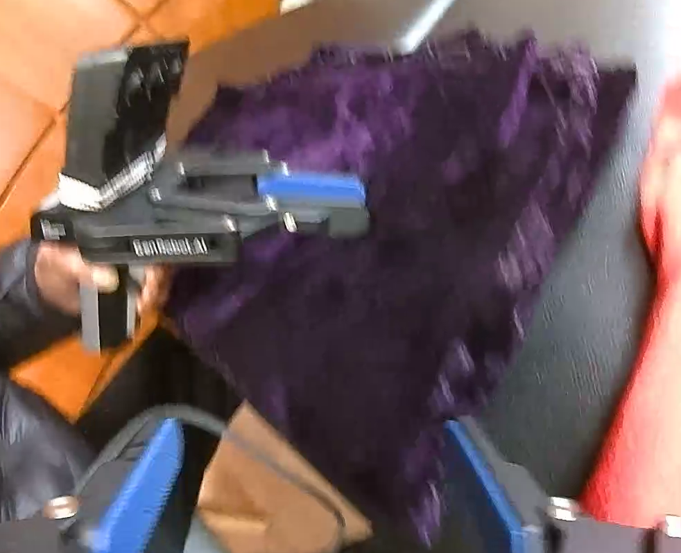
Find the depth of pixel (125, 23). Give it in millimeters. Answer in JSON.
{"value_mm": 954}
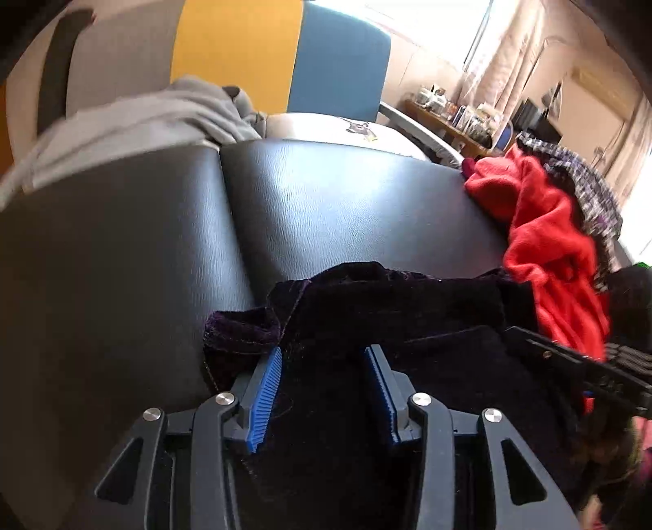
Find the depth of pixel (113, 347). Give it in millimeters. Answer in JSON.
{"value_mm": 106}
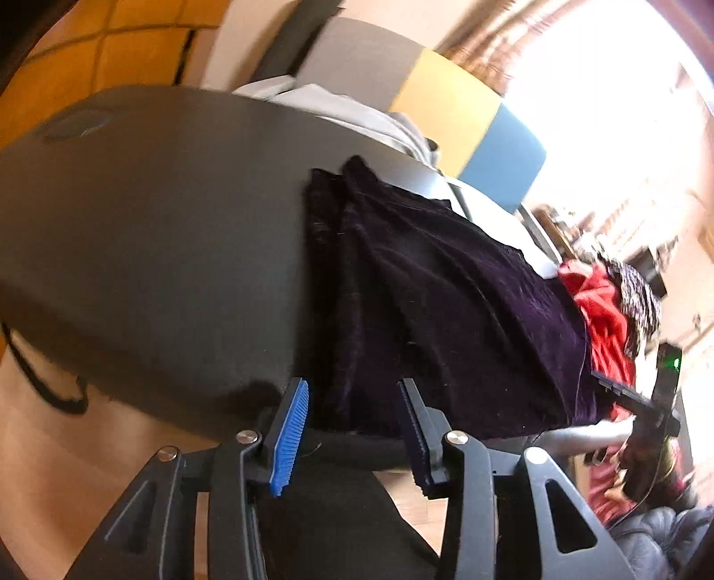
Find the depth of pixel (528, 198). Give it in millimeters. Answer in JSON.
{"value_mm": 1299}
